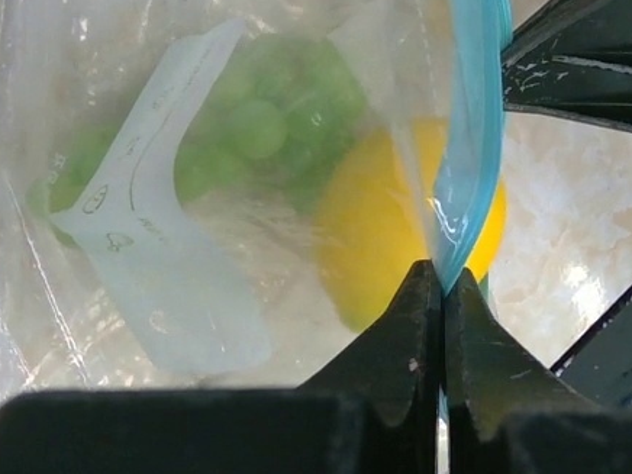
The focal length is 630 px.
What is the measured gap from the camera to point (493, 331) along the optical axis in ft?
0.33

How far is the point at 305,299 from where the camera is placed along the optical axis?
29.0 centimetres

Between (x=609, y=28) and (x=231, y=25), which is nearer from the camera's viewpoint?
(x=609, y=28)

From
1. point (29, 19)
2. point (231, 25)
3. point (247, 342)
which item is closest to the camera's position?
point (29, 19)

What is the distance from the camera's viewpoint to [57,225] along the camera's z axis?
0.24 meters

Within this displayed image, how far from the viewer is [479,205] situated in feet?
0.41

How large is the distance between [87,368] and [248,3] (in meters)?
0.15

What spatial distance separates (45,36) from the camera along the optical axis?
230 mm

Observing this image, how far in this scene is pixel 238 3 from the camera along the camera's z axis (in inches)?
9.97

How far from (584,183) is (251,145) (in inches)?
7.93

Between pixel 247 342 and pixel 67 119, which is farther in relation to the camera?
pixel 247 342

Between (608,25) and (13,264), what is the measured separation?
220 mm

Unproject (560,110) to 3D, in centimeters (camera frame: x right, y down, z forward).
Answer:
(9.0, -4.7, 21.9)

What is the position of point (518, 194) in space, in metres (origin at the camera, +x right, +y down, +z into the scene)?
(0.110, -0.023, 0.329)

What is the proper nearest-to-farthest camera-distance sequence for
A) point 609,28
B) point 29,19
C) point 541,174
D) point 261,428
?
point 261,428 → point 609,28 → point 29,19 → point 541,174

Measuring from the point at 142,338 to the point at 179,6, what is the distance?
0.416 ft

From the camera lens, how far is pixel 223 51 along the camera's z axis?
10.03 inches

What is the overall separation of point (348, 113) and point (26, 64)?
0.402 ft

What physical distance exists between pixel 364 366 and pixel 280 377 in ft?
0.68

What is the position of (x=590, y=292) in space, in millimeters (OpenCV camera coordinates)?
(168, 35, 364)

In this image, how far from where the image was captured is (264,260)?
11.01 inches

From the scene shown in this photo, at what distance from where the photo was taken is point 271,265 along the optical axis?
28.1 centimetres
